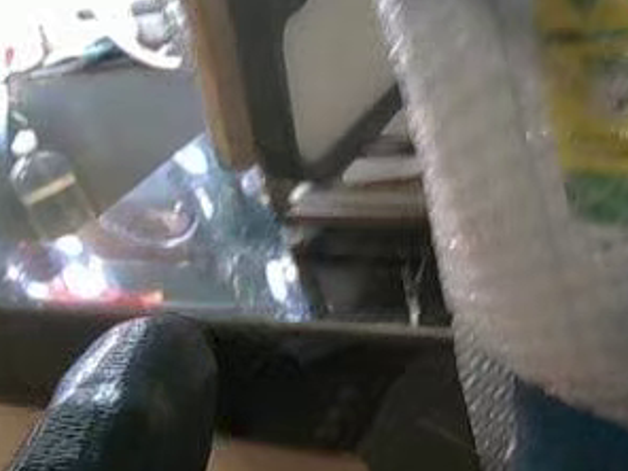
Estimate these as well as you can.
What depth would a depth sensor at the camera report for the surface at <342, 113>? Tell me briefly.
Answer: Depth: 0.424 metres.
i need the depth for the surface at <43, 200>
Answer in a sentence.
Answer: The depth is 0.797 metres.
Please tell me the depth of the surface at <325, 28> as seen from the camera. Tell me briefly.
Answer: 0.389 metres, roughly.
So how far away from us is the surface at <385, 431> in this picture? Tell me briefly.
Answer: 0.483 metres, roughly.
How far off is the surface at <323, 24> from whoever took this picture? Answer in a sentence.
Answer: That's 0.387 metres.
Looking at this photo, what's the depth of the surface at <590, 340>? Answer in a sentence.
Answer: It's about 0.222 metres away.
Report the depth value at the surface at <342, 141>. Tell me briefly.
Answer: Close to 0.434 metres.
